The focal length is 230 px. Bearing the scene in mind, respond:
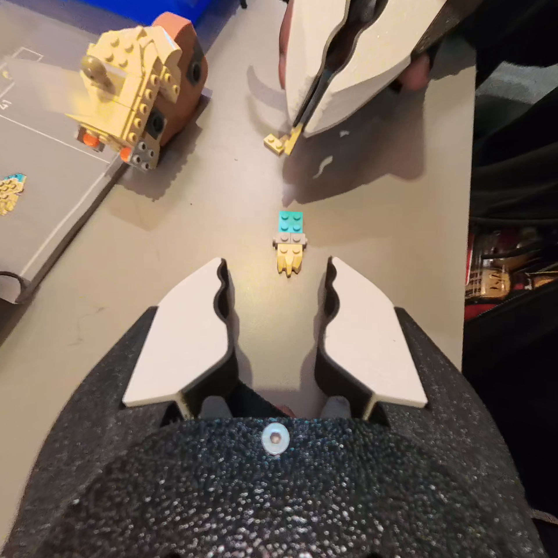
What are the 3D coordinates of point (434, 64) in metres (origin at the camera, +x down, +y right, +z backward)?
(-0.197, 0.143, -0.215)

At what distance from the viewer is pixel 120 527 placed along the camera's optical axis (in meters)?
0.04

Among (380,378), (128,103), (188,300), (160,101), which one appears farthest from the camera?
(160,101)

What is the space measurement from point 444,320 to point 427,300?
1.6 centimetres

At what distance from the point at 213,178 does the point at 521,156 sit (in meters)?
0.26

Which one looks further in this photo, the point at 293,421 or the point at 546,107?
the point at 546,107

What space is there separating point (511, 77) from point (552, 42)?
186.7cm

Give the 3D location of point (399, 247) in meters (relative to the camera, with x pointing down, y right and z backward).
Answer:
(-0.023, 0.086, -0.167)

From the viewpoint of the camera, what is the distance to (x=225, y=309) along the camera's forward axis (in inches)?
4.21

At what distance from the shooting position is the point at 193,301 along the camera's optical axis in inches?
3.63

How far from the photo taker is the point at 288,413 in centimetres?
13.4

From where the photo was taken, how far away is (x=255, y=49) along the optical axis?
204 mm

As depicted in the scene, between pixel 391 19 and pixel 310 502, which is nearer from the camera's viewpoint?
pixel 310 502

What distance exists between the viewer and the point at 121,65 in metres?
0.12

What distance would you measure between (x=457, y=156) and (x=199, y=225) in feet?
0.69

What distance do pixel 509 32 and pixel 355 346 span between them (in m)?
0.32

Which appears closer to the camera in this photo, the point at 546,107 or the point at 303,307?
the point at 303,307

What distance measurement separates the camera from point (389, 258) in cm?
16.4

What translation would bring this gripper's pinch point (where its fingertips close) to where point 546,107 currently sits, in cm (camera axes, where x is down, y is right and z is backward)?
(-13.4, 22.8, -5.6)

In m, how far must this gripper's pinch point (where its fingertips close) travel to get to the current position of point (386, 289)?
0.08

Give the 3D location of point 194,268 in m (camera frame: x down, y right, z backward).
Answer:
(-0.006, -0.054, -0.152)

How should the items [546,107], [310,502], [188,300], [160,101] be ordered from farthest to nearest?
[546,107]
[160,101]
[188,300]
[310,502]

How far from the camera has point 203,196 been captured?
0.17m

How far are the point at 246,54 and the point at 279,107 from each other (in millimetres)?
62

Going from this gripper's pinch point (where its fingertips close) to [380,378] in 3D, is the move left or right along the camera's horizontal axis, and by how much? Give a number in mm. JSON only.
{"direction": "right", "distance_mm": 29}

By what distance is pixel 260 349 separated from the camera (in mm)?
142

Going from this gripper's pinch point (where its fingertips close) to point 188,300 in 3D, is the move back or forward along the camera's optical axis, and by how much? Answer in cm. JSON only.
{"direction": "back", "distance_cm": 5.0}
